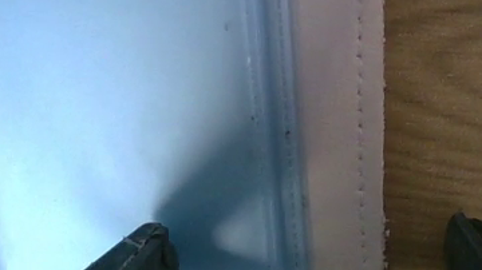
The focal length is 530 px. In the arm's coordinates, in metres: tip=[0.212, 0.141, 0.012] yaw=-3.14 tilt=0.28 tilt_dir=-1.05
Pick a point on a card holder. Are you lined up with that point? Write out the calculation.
Card holder: pixel (86, 52)
Where the gripper would land: (314, 243)
Offset right in the picture ≈ -0.040 m
Offset up in the picture ≈ 0.037 m
Picture right, in the arm's axes = (cos(yaw), sin(yaw)) = (cos(-3.14), sin(-3.14)) = (-1.000, -0.002)
Picture up, in the arm's axes = (-sin(yaw), cos(yaw)) = (0.002, -1.000)
Move = offset right · picture right + offset up · picture up = -0.040 · (-1.000, -0.002) + 0.037 · (0.002, -1.000) = (0.040, -0.037) m
Target = tip + move = (0.212, 0.141) + (0.040, -0.037) = (0.252, 0.104) m
Distance to move = √(0.040² + (-0.037)²) = 0.054 m
Lined up (within 0.02 m)? 0.054 ≥ 0.02, so no
